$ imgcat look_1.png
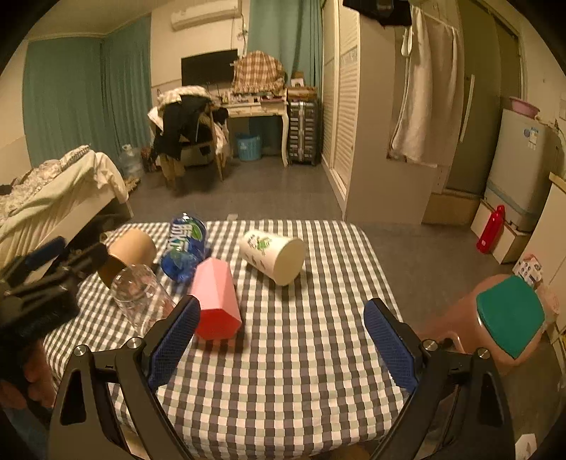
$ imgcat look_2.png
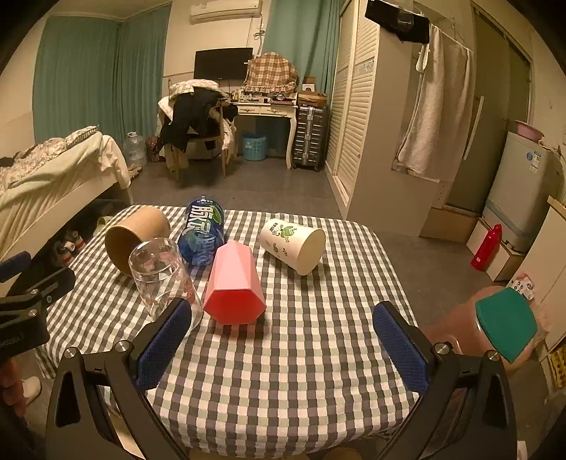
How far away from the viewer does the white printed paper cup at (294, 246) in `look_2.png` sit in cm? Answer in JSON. {"answer_cm": 29.1}
